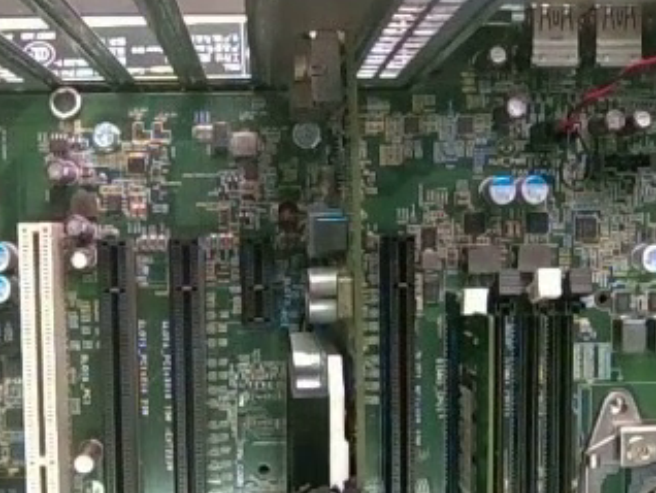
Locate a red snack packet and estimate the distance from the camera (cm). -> no red snack packet visible
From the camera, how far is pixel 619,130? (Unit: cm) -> 24.2 cm
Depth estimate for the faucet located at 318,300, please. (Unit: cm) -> can't see any faucet
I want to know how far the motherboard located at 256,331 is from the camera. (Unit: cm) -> 23.9 cm
